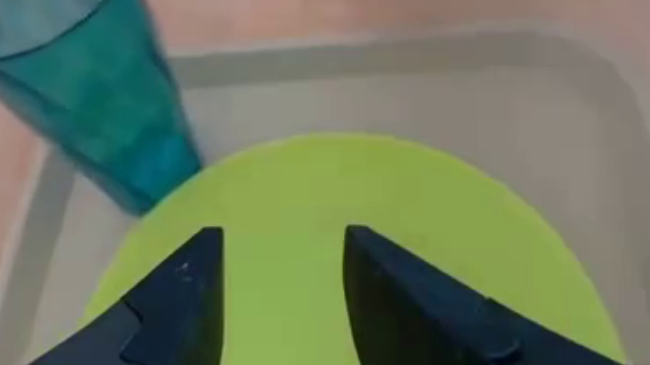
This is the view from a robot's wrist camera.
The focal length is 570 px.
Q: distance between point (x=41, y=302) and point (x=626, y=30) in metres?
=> 0.378 meters
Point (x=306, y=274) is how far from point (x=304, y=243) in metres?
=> 0.018 meters
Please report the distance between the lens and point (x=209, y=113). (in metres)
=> 0.365 meters
